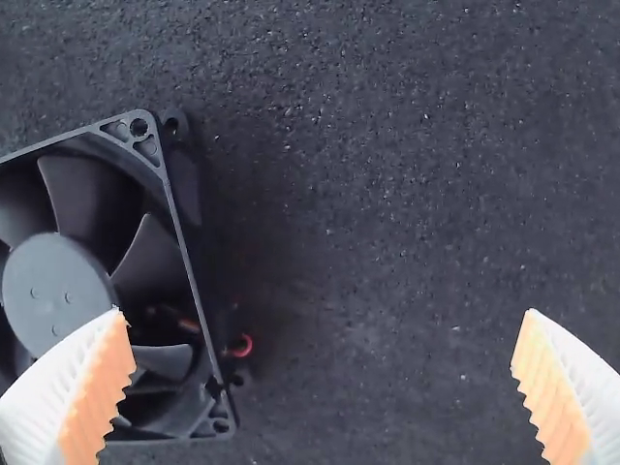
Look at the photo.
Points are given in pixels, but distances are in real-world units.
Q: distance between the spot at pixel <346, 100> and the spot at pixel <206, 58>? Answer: Roughly 1.7 inches in a straight line.
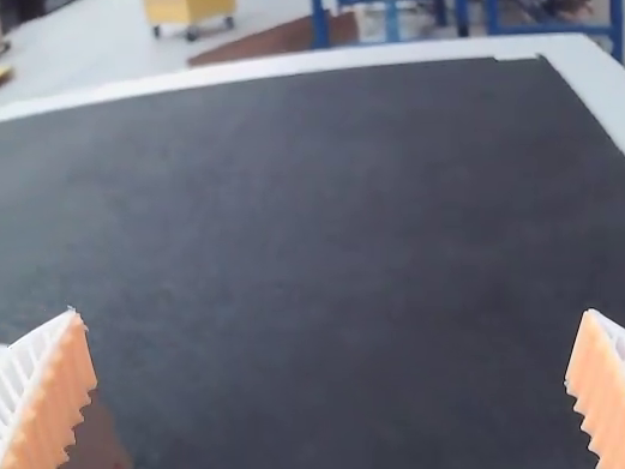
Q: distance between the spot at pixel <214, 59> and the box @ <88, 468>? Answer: Roughly 94.7 inches in a straight line.
